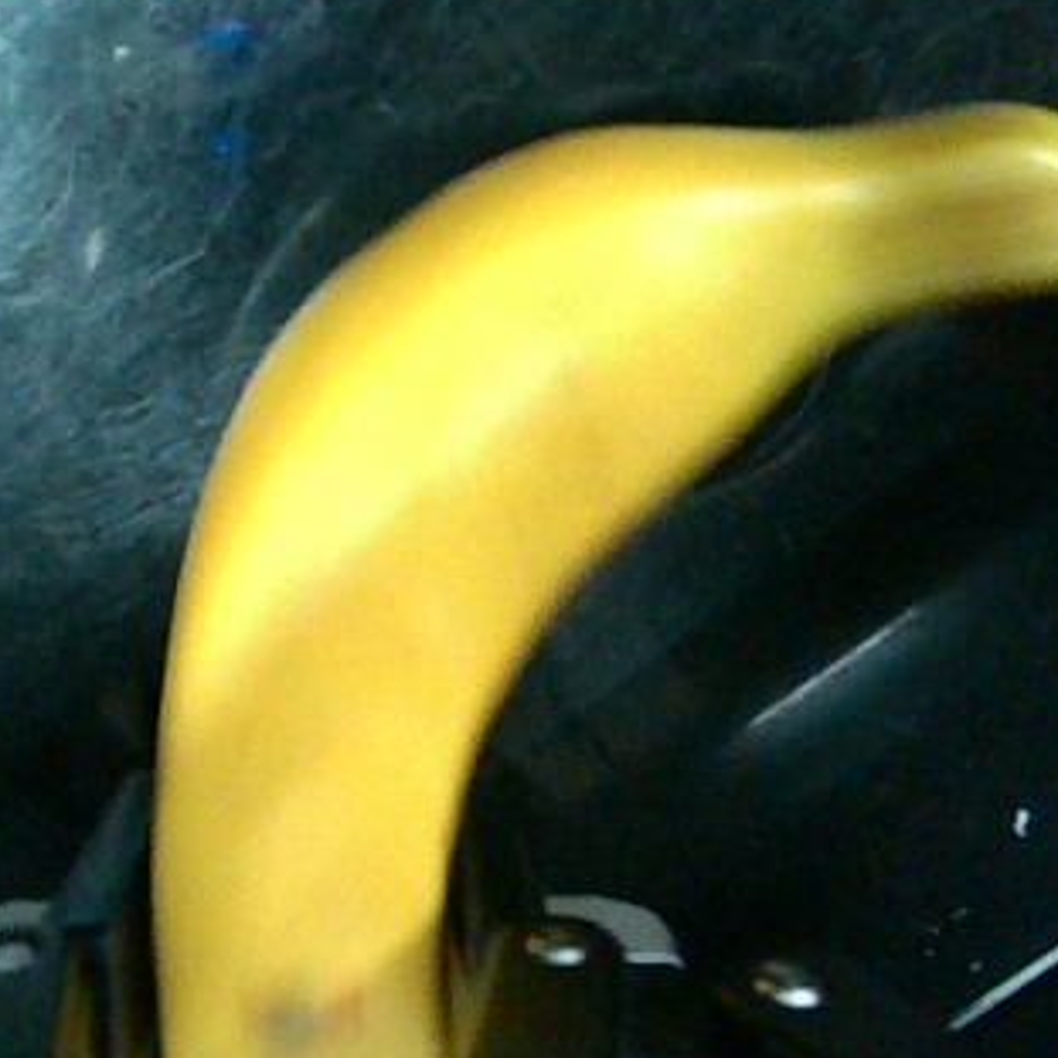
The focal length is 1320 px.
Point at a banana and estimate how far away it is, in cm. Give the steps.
Pixel: (430, 539)
Opposite edges: (156, 988), (838, 131)
Apparent size = √((838 - 156)² + (988 - 131)²) = 1095 px
Physical size ≈ 11.0 cm
Distance = focal length × physical size / apparent size = 1320 × 11.0 / 1095 = 13.3 cm
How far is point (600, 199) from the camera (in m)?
0.12
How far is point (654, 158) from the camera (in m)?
0.13
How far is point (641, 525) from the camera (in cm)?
16.6
